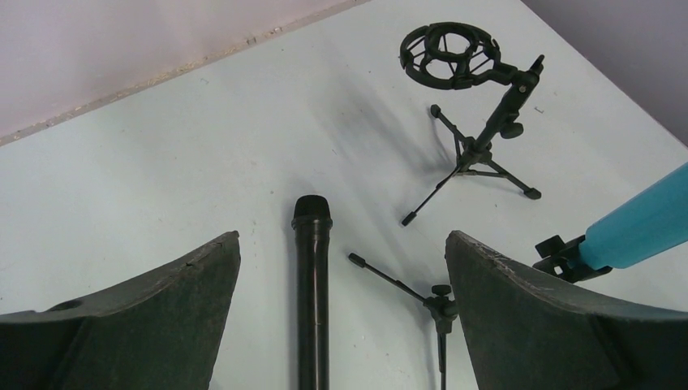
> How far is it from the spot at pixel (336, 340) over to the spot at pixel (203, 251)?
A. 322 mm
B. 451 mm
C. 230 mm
A
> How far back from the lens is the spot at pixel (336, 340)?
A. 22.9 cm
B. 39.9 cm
B
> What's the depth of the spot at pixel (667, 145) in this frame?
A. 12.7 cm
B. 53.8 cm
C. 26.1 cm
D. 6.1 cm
B
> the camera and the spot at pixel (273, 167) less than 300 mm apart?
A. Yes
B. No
B
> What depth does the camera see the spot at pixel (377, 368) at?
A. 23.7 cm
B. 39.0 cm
B
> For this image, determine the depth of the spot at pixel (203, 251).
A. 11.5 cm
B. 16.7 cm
A
